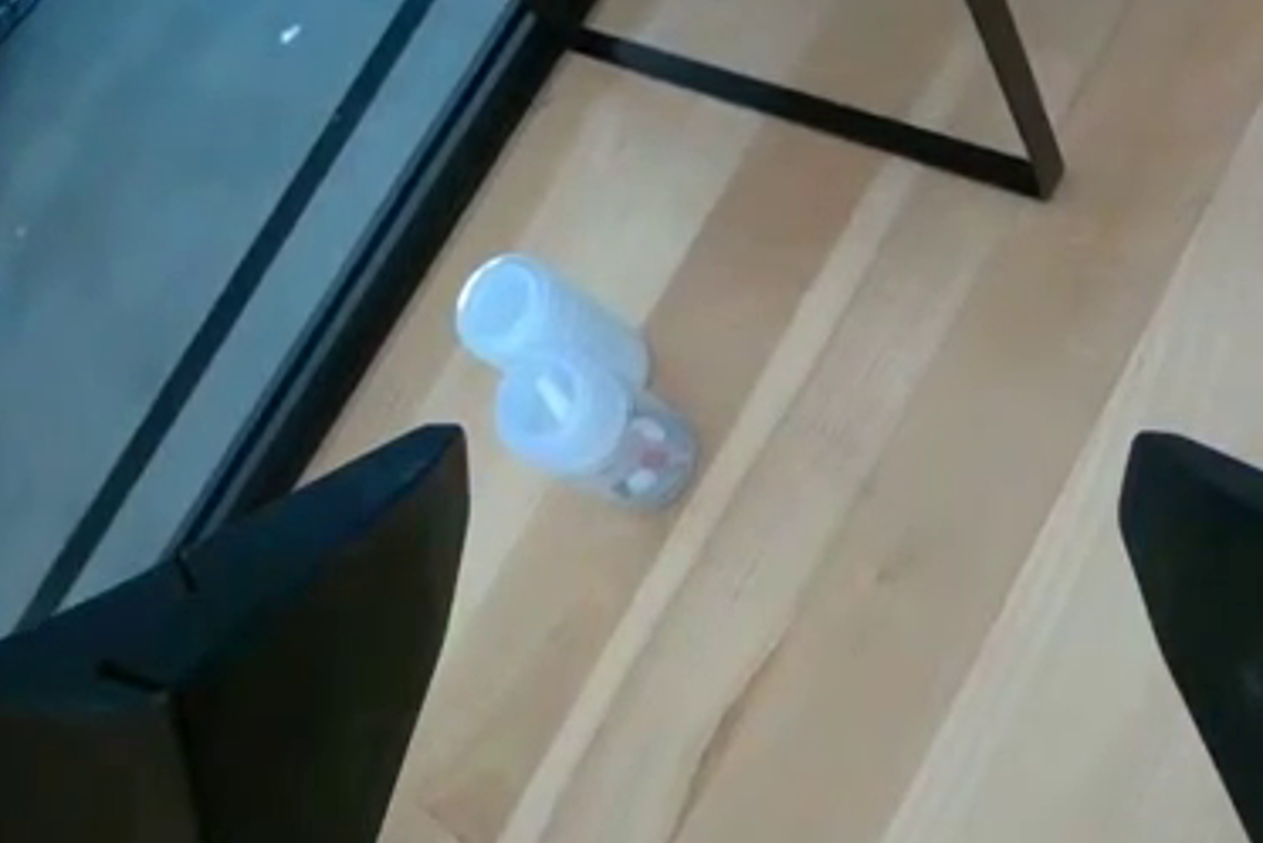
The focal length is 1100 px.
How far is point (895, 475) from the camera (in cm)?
30.5
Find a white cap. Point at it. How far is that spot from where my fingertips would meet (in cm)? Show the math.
Where the fingertips would meet: pixel (799, 494), depth ≈ 11.0 cm
White cap: pixel (563, 407), depth ≈ 29.2 cm
Ahead = object depth − fingertip depth = 29.2 − 11.0 = 18.2 cm
Right of the fingertips ≈ -4.6 cm
Down from the fingertips ≈ 0.9 cm
Total distance = √(ahead² + right² + down²) = √(18.2² + (-4.6)² + 0.9²) = 18.8 cm
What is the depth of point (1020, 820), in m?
0.259
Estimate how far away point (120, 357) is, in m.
1.898
